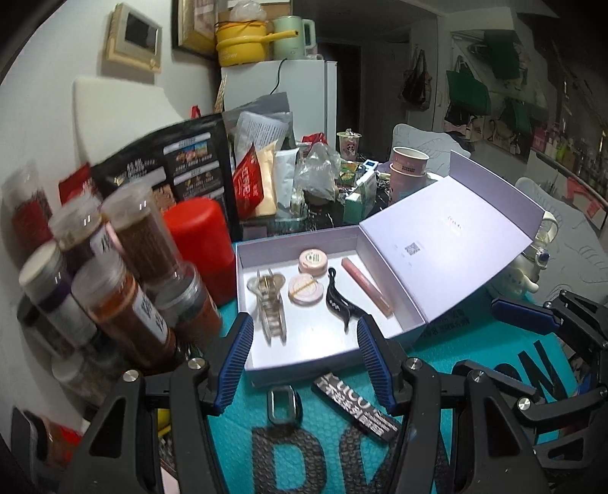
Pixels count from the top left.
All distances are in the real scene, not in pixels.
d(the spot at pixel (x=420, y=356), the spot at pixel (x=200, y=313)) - 30cm
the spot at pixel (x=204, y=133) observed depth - 33cm
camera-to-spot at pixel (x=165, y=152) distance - 30cm
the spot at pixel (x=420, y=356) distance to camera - 28cm
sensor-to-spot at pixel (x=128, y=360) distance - 19cm
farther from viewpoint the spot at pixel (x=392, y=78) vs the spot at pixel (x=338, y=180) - The spot at pixel (x=392, y=78)
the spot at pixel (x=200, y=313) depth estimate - 26cm
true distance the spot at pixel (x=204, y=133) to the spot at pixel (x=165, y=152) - 7cm
